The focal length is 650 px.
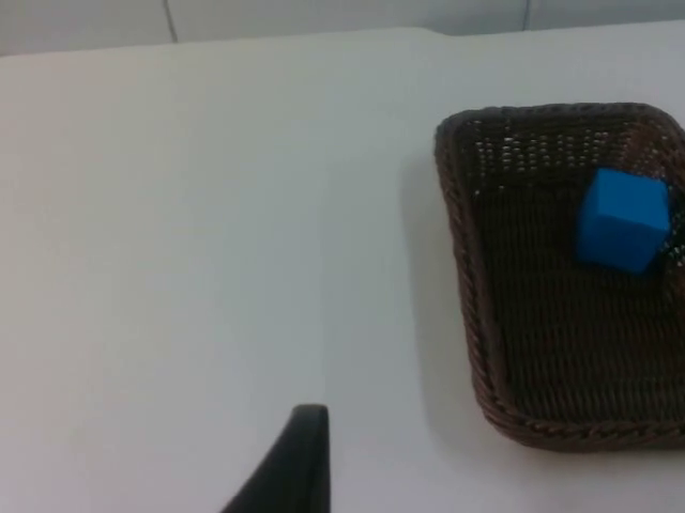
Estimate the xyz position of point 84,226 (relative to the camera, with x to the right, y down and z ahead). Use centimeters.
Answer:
(-22.0, -3.6, 55.5)

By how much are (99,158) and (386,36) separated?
34.4cm

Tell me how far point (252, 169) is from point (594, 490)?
38.2 centimetres

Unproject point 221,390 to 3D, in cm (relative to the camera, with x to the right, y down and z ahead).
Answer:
(-8.6, 8.4, 45.0)

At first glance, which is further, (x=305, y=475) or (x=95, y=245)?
(x=95, y=245)

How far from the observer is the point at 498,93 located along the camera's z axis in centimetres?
67.1

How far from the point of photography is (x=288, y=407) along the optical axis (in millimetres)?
440

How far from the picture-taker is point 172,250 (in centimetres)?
53.5

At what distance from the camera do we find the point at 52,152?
0.619 meters

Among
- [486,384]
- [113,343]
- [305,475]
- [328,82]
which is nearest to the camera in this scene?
[305,475]

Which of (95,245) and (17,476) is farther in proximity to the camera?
(95,245)

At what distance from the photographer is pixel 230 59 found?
72.0 centimetres

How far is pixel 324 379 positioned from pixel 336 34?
45.4cm

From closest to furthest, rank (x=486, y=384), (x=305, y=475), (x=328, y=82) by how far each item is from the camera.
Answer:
1. (x=305, y=475)
2. (x=486, y=384)
3. (x=328, y=82)

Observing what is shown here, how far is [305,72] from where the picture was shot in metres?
0.702

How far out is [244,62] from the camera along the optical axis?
71.4 centimetres

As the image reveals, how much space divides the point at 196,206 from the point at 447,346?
0.822 ft

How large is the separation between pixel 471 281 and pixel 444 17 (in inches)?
17.41

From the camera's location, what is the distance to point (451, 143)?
1.692 ft

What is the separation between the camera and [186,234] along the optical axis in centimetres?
54.7

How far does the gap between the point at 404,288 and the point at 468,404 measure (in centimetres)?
10.7

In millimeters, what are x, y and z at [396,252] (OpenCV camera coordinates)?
(40, -13, 530)

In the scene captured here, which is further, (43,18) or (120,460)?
(43,18)
